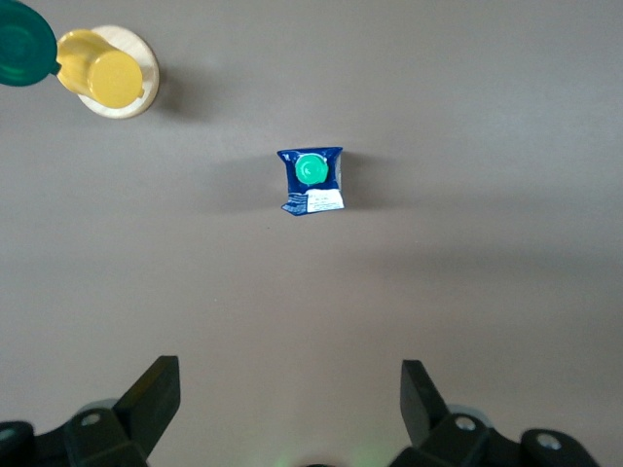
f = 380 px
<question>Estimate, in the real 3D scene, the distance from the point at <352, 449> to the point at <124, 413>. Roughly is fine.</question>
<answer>about 69 centimetres</answer>
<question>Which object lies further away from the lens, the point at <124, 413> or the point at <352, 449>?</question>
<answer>the point at <352, 449></answer>
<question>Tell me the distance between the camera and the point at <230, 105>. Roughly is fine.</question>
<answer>about 58 centimetres</answer>
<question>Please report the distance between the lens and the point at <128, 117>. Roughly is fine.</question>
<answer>about 58 centimetres</answer>
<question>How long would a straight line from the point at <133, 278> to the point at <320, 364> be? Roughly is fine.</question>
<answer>about 36 centimetres</answer>
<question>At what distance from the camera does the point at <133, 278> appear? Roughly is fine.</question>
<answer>about 64 centimetres</answer>
